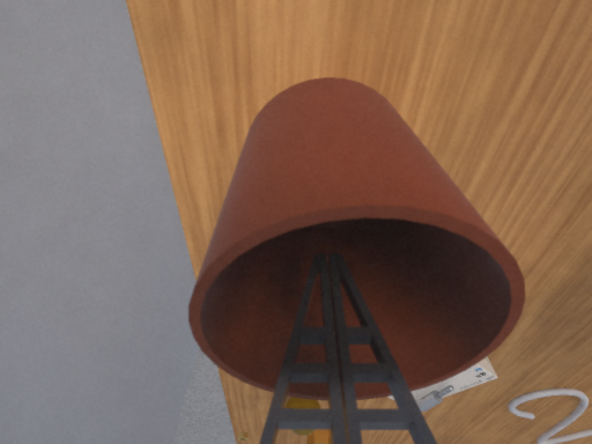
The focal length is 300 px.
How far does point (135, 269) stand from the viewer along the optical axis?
2.471 ft

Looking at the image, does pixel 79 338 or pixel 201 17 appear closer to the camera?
pixel 201 17

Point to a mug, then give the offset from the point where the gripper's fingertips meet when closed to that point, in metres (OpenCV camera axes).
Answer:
[391, 261], offset (0.034, 0.006, 0.039)

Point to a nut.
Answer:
[319,437]

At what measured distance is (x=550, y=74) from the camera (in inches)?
5.21

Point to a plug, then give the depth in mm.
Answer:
(433, 398), 247 mm

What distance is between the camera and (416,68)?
131mm

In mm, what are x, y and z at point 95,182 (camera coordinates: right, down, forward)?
(-393, -78, 585)

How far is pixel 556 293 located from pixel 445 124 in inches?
7.00

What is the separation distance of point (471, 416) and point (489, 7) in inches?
17.37

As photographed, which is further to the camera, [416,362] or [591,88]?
[591,88]

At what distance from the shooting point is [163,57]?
12.9 centimetres

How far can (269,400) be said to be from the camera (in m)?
0.35

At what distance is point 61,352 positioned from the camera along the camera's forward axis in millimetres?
513

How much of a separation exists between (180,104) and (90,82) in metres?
0.57

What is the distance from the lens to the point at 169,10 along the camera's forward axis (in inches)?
4.68

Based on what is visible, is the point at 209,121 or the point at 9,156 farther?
the point at 9,156

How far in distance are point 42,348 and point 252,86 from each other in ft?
1.88

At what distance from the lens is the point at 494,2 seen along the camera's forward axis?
0.383ft

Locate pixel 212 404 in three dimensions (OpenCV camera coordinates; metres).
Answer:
(-0.568, 1.233, 2.021)
